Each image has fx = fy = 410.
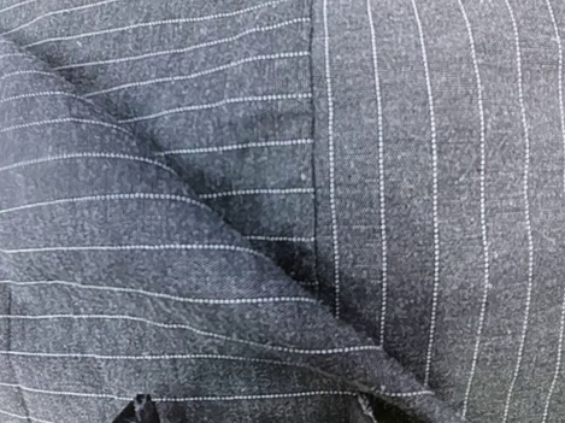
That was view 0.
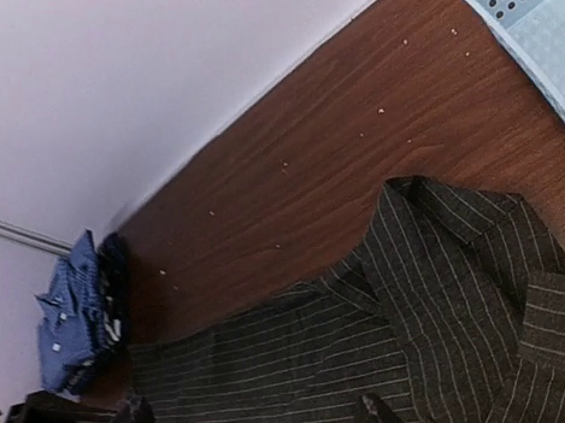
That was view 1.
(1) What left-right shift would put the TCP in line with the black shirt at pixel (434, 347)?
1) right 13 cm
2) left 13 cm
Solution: 1)
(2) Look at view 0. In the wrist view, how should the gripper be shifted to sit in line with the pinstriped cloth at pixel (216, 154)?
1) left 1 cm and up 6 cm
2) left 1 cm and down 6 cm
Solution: 1)
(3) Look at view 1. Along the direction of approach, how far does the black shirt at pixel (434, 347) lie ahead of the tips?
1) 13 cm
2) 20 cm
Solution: 1)
